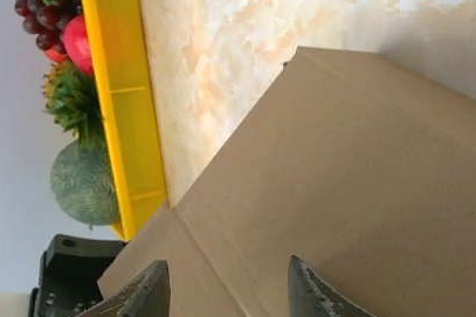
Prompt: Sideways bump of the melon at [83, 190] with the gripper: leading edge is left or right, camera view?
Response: left

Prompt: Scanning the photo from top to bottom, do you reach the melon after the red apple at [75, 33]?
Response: yes

